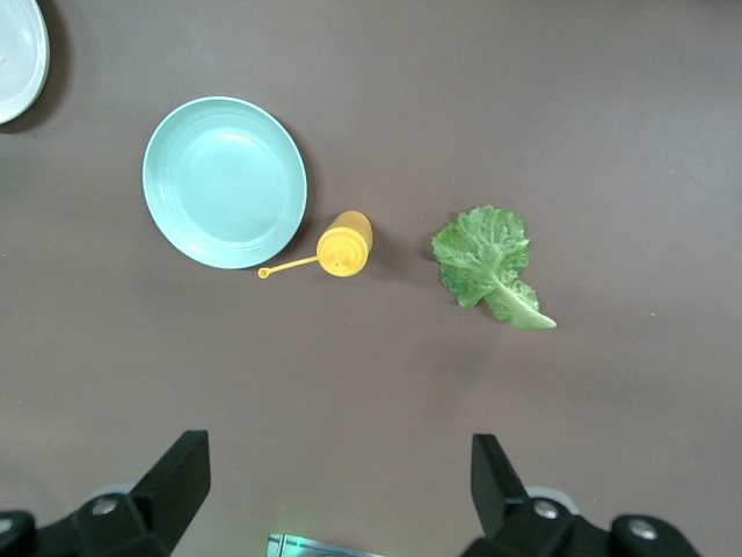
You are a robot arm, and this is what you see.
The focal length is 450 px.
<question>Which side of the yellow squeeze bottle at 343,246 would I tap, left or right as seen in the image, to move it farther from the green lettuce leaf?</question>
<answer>right</answer>
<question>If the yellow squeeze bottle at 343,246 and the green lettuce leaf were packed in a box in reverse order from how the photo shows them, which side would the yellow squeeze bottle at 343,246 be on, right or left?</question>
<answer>right</answer>
